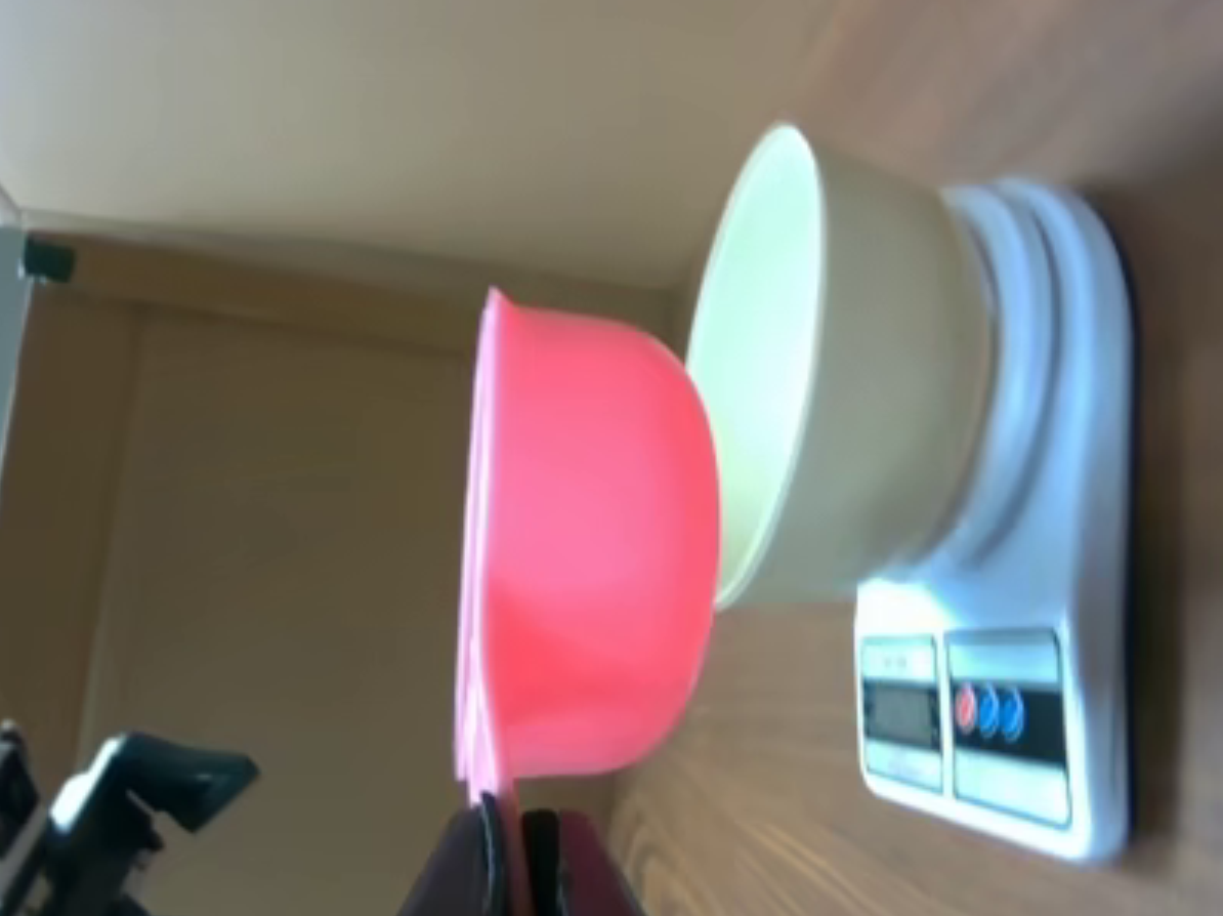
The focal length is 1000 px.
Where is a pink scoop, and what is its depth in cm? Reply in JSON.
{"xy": [588, 527], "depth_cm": 11.9}
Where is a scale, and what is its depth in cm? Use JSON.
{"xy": [990, 625], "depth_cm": 31.3}
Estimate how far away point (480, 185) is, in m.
0.959
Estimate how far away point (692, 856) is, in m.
0.728
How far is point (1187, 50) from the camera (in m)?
0.286
